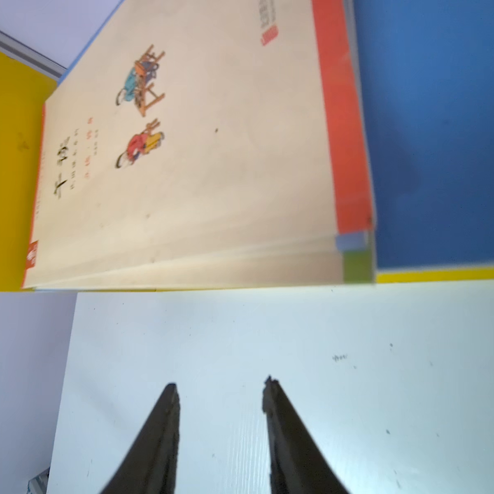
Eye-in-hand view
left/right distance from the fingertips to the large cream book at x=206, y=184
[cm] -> 0.6 left
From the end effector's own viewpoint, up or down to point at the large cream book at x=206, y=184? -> up
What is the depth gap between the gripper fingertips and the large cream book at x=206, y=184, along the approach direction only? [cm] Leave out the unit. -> 4.4
